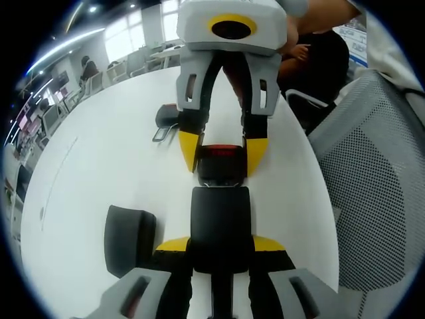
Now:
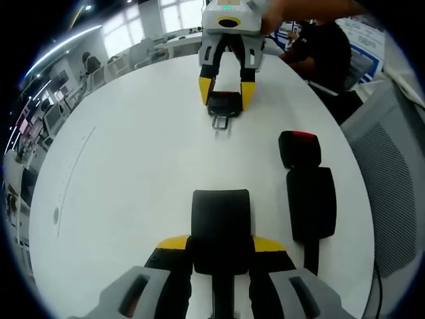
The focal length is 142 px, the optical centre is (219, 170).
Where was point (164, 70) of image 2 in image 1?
[142, 83]
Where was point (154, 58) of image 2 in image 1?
[150, 66]
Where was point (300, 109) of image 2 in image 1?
hidden
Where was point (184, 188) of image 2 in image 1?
[117, 197]
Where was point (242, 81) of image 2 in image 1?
moved
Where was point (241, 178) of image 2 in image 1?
[160, 192]
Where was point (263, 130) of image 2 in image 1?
hidden
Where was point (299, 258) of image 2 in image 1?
[207, 285]
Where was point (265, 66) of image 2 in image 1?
hidden
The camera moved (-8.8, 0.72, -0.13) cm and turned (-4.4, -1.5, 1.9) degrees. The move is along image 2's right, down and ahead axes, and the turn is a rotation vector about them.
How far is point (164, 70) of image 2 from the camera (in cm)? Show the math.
Match in image 1: (142, 83)
Lens distortion: too large to triangulate
Depth by eye ≈ 36.7 cm
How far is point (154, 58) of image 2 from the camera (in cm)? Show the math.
Match in image 1: (150, 66)
Lens distortion: too large to triangulate
Depth by eye ≈ 142.5 cm
